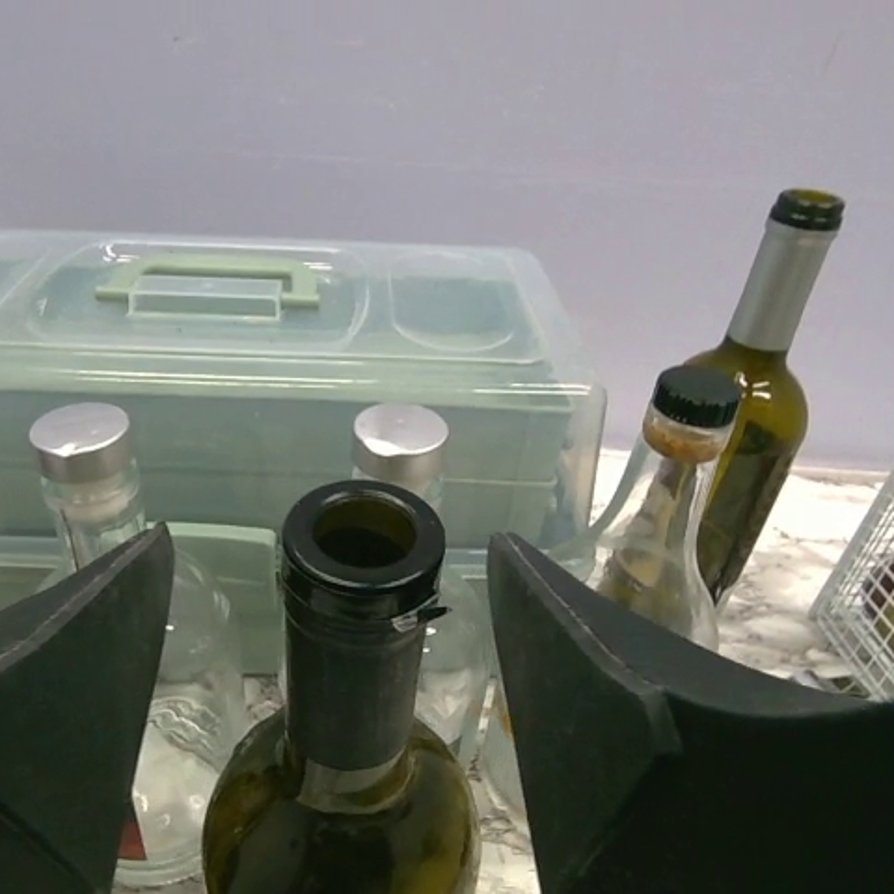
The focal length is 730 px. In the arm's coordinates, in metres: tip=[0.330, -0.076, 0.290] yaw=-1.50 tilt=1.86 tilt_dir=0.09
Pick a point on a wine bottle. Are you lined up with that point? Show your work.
Wine bottle: at (341, 796)
Where the gripper would land if lowered vertically: (328, 548)
Offset right in the picture ≈ 0.004 m
Offset up in the picture ≈ -0.022 m
Picture right, in the arm's axes = (cos(yaw), sin(yaw)) = (cos(-1.50), sin(-1.50)) = (0.071, -0.997)
Picture up, in the arm's axes = (-sin(yaw), cos(yaw)) = (0.997, 0.071)
Move = offset right × picture right + offset up × picture up = 0.004 × (0.071, -0.997) + (-0.022) × (0.997, 0.071) = (-0.022, -0.006) m
Target = tip + move = (0.330, -0.076) + (-0.022, -0.006) = (0.308, -0.082) m
Distance to move = √((-0.022)² + (-0.006)²) = 0.023 m
Lined up (within 0.02 m)? 0.023 ≥ 0.02, so no
